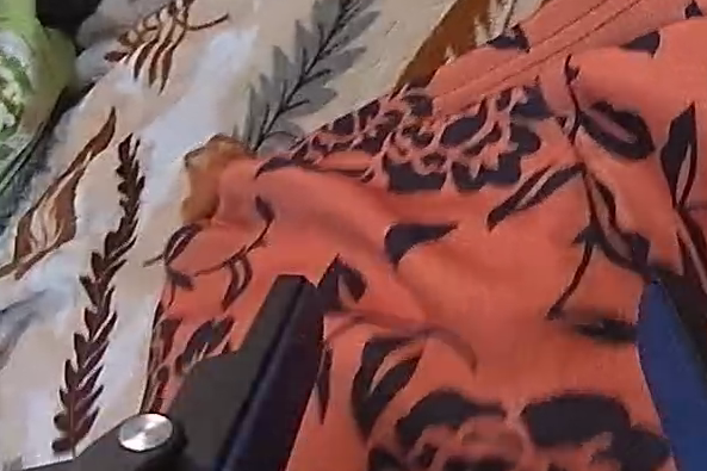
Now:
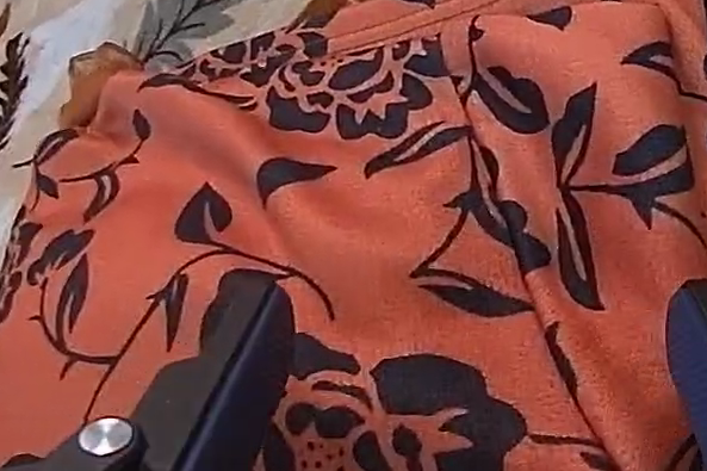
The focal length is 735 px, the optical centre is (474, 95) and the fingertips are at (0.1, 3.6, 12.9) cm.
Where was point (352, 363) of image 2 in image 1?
[499, 411]
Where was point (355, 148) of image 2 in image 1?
[475, 202]
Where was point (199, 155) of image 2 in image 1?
[325, 231]
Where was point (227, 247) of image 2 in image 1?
[364, 315]
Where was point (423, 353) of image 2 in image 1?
[567, 391]
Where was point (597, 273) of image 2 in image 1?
out of view
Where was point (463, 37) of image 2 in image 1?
[560, 77]
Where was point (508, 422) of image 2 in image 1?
[653, 447]
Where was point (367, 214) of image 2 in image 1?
[496, 264]
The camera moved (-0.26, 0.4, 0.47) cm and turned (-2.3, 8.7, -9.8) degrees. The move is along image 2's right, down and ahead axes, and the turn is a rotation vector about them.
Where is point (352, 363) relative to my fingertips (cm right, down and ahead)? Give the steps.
Match in image 1: (499, 411)
Lens distortion: too large to triangulate
Estimated depth ≈ 13.5 cm
Right of the camera ≈ -2.4 cm
Down from the camera ≈ 5.2 cm
Offset = (right, down, depth) − fingertips = (-2.4, 5.2, 13.5) − (0.1, 3.6, 12.9) = (-2.5, 1.6, 0.6) cm
Between the fingers? maybe
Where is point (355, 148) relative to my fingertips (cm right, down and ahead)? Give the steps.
Match in image 1: (475, 202)
Lens distortion: small
Without the rotation = (475, 202) rotated by (2.3, -8.7, 9.8) degrees = (347, 162)
Disparity in y = 162 − 148 = 14 px
Pixels from centre = 162 − 95 = 67 px
Depth = (focal length × move down − pixels from centre × move ahead) / disparity = (735 × 0.4 − 67 × 0.47) / 14 = (294 − 31.49) / 14 = 262.51 / 14 = 18.8 cm
Right of the camera = (x − centre x) × depth / focal length = (355 − 474) × 18.8 / 735 = -3.0 cm
Down from the camera = (y − centre y) × depth / focal length = (148 − 95) × 18.8 / 735 = 1.4 cm
Offset = (right, down, depth) − fingertips = (-3.0, 1.4, 18.8) − (0.1, 3.6, 12.9) = (-3.1, -2.2, 5.9) cm
Between the fingers? no
